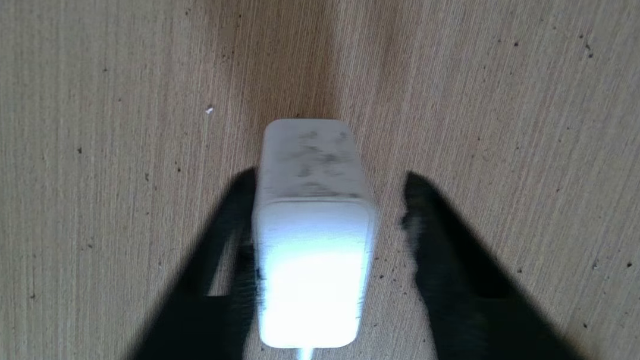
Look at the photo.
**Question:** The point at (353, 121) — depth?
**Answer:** 16.2 cm

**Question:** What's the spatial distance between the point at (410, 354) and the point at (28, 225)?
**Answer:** 18.5 cm

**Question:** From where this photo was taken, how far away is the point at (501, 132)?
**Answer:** 16.5 cm

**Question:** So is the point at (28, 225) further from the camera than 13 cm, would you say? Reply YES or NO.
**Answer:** YES

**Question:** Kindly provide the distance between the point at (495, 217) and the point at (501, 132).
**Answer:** 3.7 cm

